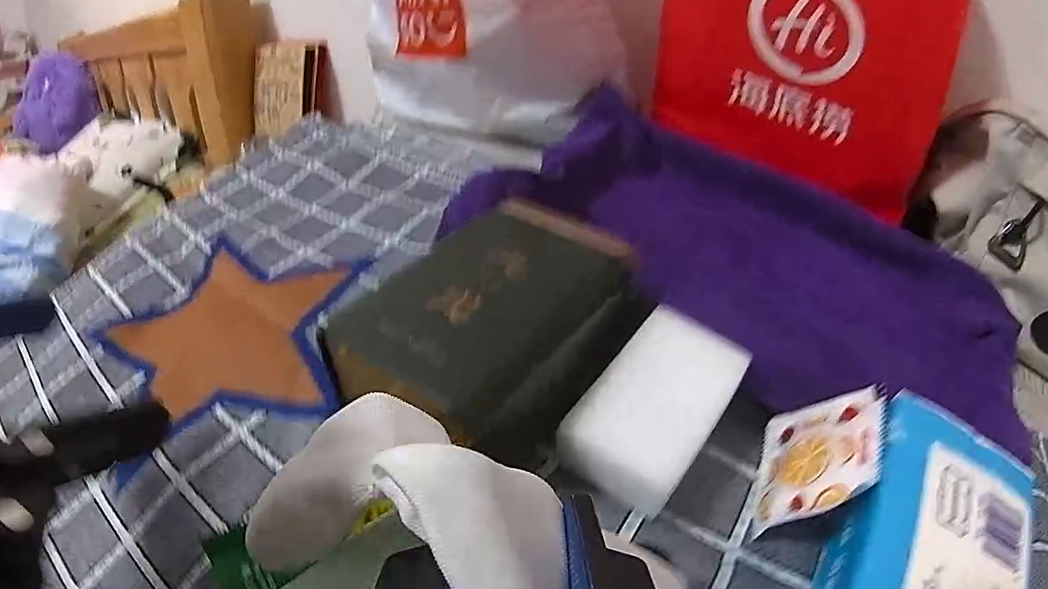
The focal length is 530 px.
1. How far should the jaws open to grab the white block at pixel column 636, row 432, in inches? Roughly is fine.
2 inches.
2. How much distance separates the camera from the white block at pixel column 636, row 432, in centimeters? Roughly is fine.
20 centimeters.
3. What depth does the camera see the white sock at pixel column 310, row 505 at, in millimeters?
119 millimeters.
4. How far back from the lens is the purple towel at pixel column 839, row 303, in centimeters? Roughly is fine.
30 centimeters.
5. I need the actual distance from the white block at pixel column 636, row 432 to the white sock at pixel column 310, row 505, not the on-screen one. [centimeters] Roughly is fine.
12 centimeters.
